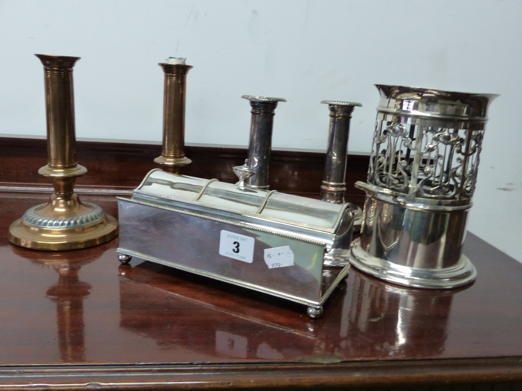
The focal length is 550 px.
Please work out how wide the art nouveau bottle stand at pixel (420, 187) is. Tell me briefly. Close to 11.9 cm.
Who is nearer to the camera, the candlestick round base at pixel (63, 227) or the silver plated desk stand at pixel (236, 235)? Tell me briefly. Looks like the silver plated desk stand.
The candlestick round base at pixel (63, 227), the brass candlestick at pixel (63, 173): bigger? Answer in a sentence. The brass candlestick wins.
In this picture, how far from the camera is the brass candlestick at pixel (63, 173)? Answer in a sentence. It's 58.9 cm away.
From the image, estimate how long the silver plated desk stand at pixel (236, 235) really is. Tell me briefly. Estimated 22.3 cm.
